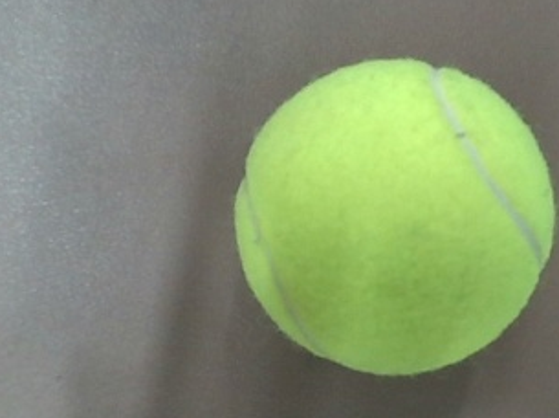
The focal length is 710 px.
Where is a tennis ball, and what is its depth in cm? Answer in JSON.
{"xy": [396, 195], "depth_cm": 11.9}
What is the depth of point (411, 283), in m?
0.123
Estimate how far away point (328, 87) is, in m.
0.127
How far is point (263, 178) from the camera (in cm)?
12.7
